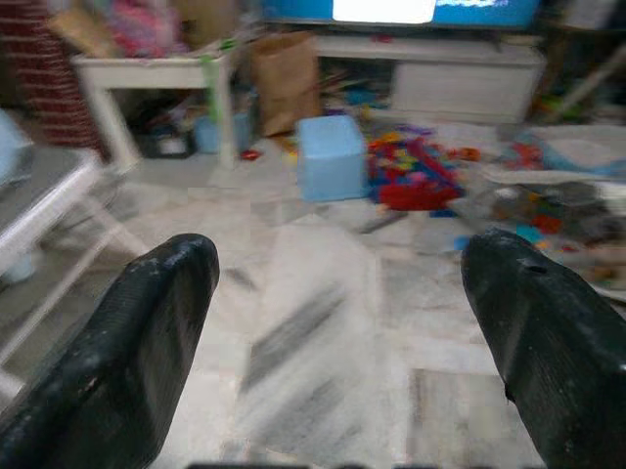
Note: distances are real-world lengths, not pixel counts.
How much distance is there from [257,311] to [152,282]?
0.999 m

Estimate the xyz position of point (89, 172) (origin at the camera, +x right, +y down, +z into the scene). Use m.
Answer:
(-0.447, -0.119, 0.800)

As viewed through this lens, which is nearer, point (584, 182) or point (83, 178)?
point (83, 178)

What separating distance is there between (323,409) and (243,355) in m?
0.226

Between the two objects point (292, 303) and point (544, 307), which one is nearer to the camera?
point (544, 307)

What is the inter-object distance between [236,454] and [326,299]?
1.414 feet

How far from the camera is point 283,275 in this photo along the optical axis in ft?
3.740

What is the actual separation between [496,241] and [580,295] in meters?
0.025

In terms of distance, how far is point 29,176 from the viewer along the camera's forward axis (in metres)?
0.759

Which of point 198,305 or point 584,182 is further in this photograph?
point 584,182

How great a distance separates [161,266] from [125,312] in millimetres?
13

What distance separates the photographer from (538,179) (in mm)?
1040

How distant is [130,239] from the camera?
1.059m

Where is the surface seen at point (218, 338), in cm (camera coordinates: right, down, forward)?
(-23.2, 25.9, 97.8)

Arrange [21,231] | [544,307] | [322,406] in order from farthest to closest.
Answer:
[322,406]
[21,231]
[544,307]

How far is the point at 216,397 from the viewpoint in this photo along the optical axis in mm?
867

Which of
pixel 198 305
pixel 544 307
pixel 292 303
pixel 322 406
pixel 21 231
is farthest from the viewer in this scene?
pixel 292 303

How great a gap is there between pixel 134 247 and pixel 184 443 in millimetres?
518

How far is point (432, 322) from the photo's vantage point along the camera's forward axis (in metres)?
1.022

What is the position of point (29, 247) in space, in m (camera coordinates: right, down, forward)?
(-0.471, 0.026, 0.666)

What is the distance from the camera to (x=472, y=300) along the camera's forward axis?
0.098 metres

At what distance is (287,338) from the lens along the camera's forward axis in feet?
3.220

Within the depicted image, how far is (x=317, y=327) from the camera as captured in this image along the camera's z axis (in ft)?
3.300
